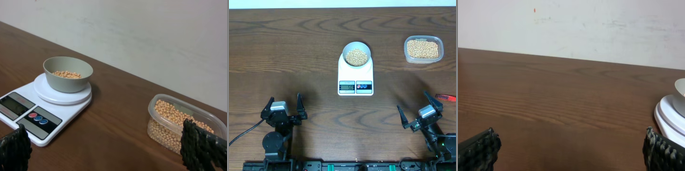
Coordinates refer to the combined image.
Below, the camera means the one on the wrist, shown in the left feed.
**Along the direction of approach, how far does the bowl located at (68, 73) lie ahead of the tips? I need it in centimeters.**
32.0 centimeters

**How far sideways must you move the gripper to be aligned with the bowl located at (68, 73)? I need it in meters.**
0.094 meters to the left

